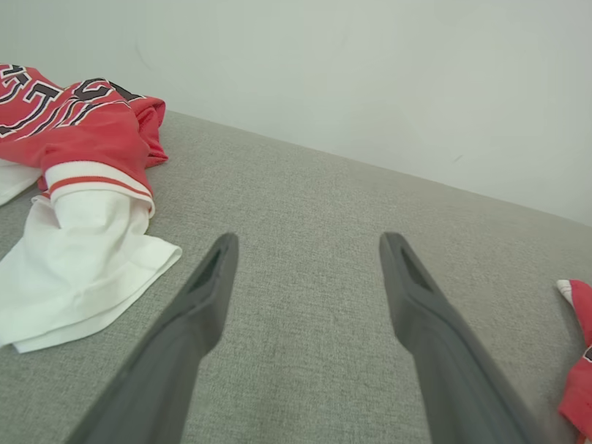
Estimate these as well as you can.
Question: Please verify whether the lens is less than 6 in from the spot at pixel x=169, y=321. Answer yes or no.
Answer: yes

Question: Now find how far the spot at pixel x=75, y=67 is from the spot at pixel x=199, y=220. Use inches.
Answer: 19.3 in

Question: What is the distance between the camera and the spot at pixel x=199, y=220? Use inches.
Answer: 9.7 in

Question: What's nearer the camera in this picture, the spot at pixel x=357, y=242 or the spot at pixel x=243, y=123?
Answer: the spot at pixel x=357, y=242

